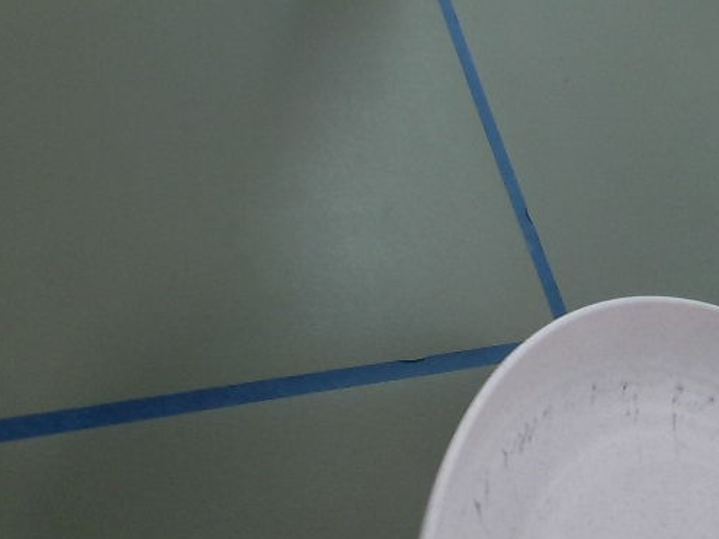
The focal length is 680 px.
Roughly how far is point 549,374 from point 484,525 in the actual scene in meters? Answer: 0.053
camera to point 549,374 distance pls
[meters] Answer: 0.219
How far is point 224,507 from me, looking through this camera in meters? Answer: 0.290
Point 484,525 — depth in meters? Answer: 0.203
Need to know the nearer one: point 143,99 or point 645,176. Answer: point 143,99
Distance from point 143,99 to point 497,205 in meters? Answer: 0.209
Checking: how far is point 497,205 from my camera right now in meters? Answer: 0.404
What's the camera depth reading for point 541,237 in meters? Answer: 0.402
